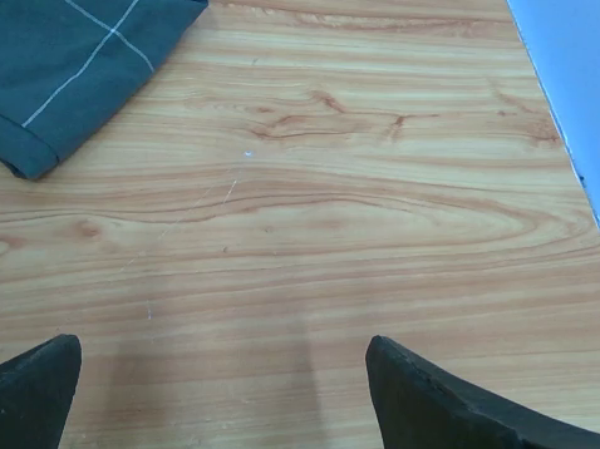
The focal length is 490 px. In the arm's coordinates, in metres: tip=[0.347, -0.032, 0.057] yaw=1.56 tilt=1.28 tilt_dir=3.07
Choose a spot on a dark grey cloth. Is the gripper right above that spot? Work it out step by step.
Dark grey cloth: pixel (26, 68)
Going straight down, the gripper lands at: (203, 380)
Gap right in the image ≈ -0.081 m
Gap up in the image ≈ 0.122 m
Image right, in the arm's axes = (cos(yaw), sin(yaw)) = (cos(1.56), sin(1.56)) = (0.011, 1.000)
Image up, in the arm's axes = (-sin(yaw), cos(yaw)) = (-1.000, 0.011)
Move = gap right × image right + gap up × image up = -0.081 × (0.011, 1.000) + 0.122 × (-1.000, 0.011) = (-0.123, -0.080) m
Goal = tip + move = (0.347, -0.032) + (-0.123, -0.080) = (0.224, -0.112) m
Distance to move = √((-0.123)² + (-0.080)²) = 0.147 m
Lined up (within 0.02 m)? 0.147 ≥ 0.02, so no
